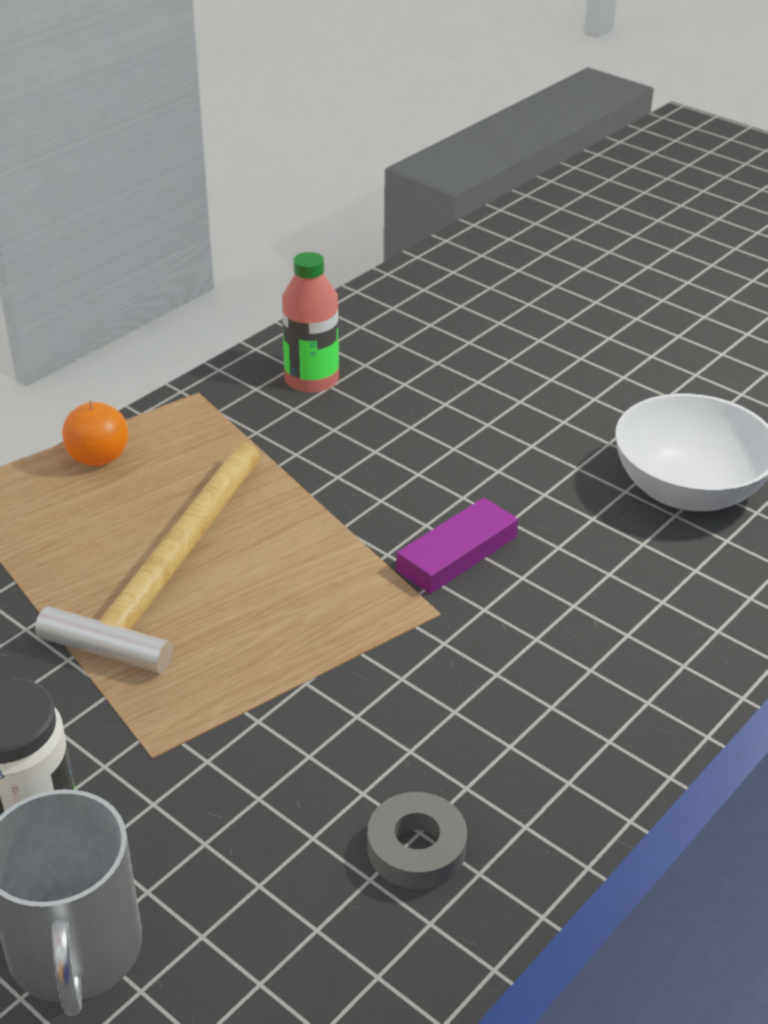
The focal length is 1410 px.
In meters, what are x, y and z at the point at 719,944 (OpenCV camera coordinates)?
(0.215, 0.278, 0.907)

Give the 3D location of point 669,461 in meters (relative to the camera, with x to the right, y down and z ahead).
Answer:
(0.272, -0.048, 1.344)

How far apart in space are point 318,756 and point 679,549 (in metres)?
0.395

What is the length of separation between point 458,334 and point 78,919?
2.782ft

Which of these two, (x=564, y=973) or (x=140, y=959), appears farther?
(x=140, y=959)

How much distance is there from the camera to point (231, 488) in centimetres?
128.3

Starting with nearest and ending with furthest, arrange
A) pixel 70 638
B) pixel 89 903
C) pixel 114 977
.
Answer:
pixel 89 903
pixel 114 977
pixel 70 638

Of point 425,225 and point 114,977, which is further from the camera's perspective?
point 425,225

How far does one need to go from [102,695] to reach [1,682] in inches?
6.44

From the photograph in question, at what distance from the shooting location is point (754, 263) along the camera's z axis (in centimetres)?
165.6

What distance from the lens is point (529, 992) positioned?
2.184 feet

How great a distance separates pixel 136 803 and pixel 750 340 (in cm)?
85.9

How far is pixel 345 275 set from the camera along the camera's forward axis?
3087 mm

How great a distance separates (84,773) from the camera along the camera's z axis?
41.13 inches

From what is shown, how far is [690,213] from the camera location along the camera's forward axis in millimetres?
1753

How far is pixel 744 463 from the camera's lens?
4.337 ft

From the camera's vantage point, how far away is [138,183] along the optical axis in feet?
8.971
